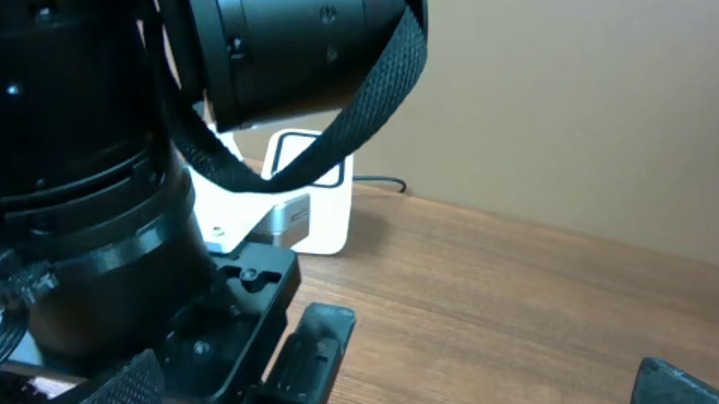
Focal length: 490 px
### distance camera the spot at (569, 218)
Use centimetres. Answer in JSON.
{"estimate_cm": 59.4}

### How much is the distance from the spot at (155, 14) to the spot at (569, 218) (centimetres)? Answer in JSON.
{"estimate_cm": 57.4}

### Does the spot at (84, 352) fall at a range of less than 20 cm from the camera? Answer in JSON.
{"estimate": true}

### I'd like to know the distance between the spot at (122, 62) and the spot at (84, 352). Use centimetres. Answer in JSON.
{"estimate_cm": 8.0}

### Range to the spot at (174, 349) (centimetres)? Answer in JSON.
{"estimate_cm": 14.3}

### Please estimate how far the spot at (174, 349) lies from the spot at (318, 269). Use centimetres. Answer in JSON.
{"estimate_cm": 31.8}

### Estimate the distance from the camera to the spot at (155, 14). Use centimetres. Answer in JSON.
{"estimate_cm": 11.7}

